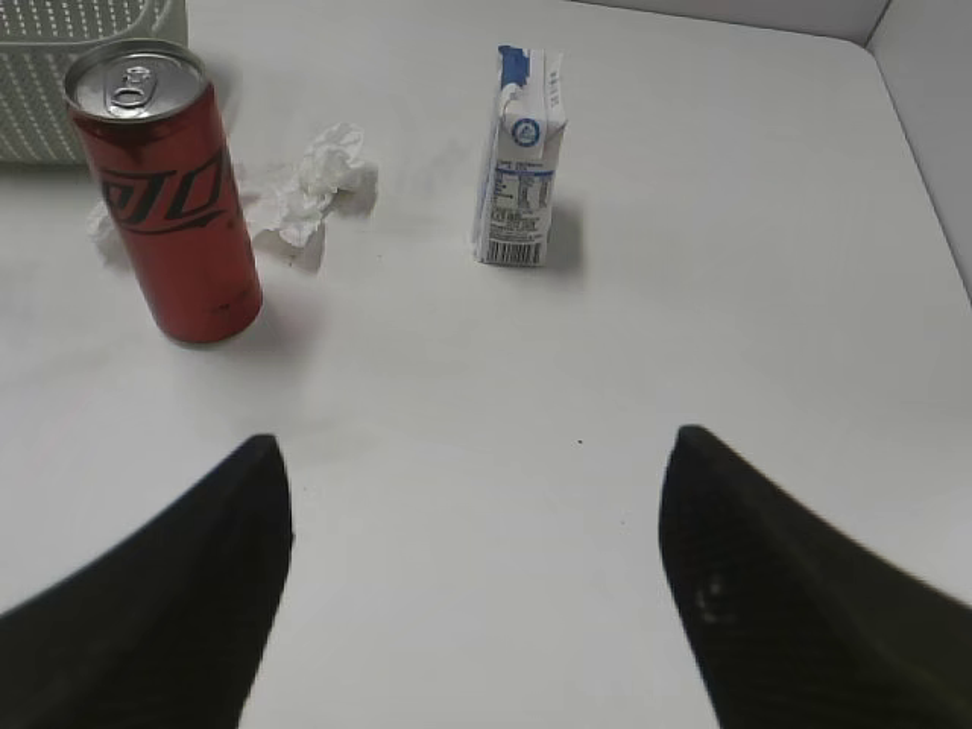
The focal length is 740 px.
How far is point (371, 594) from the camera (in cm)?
30.7
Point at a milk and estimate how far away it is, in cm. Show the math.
Location: (514, 205)
Opposite edges: (507, 264), (537, 50)
Apparent size = √((537 - 507)² + (264 - 50)²) = 216 px
Real size ≈ 11.5 cm
Depth = focal length · real size / apparent size = 740 · 11.5 / 216 = 39.4 cm
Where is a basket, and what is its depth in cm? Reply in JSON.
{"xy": [32, 125], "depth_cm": 41.7}
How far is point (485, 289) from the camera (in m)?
0.42
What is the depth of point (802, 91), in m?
0.58
